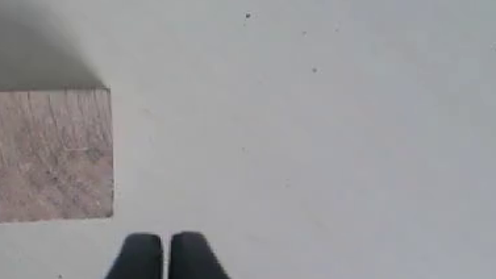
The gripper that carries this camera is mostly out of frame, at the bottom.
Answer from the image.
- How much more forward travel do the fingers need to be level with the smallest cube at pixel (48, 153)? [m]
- Around 0.068 meters forward.
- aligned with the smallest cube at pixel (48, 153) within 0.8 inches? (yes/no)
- no
